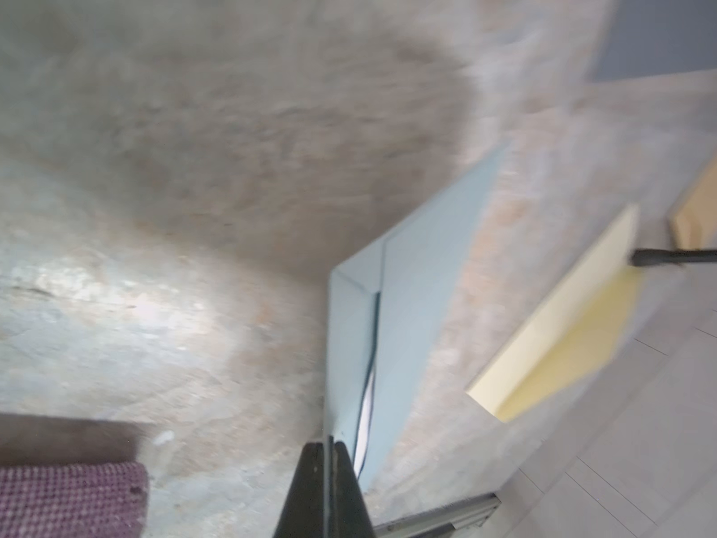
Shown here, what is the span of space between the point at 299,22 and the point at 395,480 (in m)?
0.349

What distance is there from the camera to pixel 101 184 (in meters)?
0.078

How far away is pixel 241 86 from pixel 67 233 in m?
0.065

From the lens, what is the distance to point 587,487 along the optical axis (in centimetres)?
59.4

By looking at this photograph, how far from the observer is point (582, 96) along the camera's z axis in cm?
18.7

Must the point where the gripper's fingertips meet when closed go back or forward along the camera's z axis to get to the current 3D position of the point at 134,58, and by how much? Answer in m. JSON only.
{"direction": "back", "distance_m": 0.020}

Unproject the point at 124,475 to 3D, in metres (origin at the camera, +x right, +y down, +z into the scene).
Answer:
(-0.095, 0.078, 0.109)

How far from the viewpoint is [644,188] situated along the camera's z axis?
29.5 centimetres

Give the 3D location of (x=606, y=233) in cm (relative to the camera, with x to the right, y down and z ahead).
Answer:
(22.1, -2.9, 29.6)

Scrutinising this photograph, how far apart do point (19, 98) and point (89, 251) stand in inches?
1.50

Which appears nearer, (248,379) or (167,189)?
(167,189)

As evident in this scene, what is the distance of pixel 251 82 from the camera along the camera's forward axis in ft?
0.295

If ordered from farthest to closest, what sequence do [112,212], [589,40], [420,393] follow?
[420,393] > [589,40] > [112,212]

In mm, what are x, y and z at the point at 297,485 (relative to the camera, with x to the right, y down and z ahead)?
(-15, 49, 69)

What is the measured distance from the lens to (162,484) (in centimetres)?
13.8

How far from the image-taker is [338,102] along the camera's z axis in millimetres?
108

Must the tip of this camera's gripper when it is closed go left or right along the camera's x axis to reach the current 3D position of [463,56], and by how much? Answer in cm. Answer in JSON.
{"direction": "right", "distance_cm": 5.1}

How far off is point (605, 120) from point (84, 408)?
0.311 m

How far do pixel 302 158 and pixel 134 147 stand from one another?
0.052 m

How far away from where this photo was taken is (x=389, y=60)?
0.113 meters

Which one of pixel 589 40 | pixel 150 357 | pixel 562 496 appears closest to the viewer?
pixel 150 357

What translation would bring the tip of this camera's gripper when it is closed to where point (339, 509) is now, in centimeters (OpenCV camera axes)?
(0.6, -0.7, -3.1)

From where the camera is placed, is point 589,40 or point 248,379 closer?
point 248,379

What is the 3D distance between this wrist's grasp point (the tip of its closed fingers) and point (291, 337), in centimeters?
6.1

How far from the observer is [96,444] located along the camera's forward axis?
11.0cm

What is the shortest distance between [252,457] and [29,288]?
139 mm
